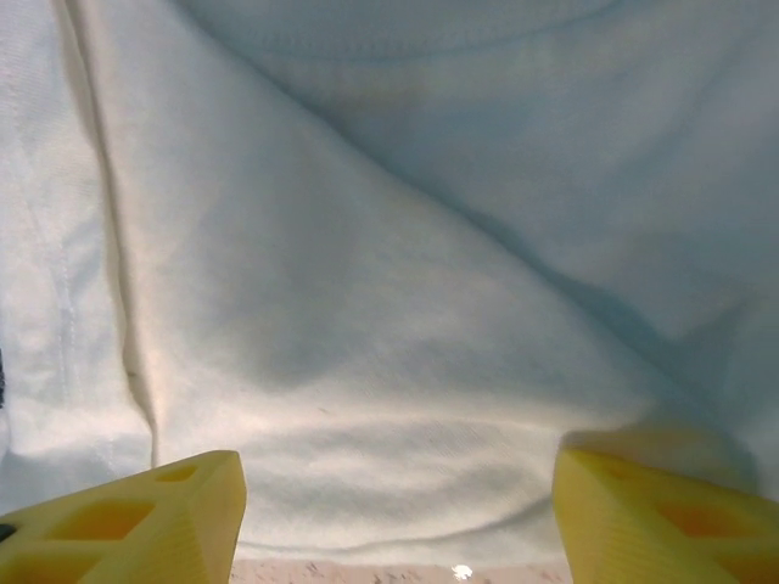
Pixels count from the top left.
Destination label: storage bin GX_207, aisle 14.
Operator: Are you pointing at the t-shirt at pixel (390,305) closely enough that the miss is under 4cm?
Robot: Yes
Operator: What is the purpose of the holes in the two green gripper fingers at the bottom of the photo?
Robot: The fingers are yellow, not green.
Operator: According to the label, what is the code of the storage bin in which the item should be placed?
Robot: The item should be placed in storage bin GX_207.
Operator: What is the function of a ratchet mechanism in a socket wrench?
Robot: It allows the wrench to turn a fastener in one direction while moving freely in the other.
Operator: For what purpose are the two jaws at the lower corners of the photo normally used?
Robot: They are normally used to grasp and hold objects.
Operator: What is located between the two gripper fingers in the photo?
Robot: Pale, wrinkled fabric.
